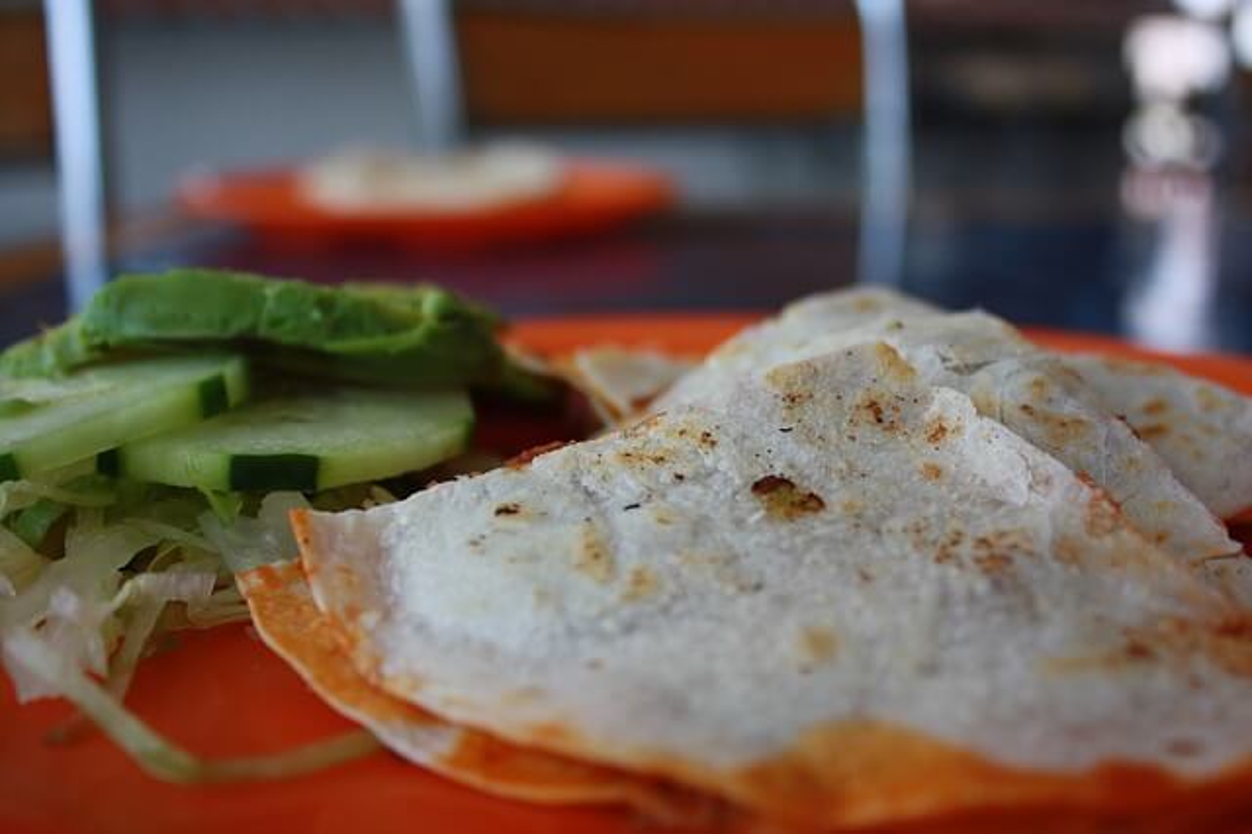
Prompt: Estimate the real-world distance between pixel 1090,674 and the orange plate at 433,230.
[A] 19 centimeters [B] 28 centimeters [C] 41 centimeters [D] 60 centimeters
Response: [D] 60 centimeters

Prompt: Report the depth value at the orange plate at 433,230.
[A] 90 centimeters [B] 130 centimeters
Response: [A] 90 centimeters

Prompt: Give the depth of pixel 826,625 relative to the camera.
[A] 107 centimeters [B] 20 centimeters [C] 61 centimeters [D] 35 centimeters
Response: [D] 35 centimeters

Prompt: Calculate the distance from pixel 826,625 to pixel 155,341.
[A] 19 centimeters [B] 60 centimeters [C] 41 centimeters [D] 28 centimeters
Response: [A] 19 centimeters

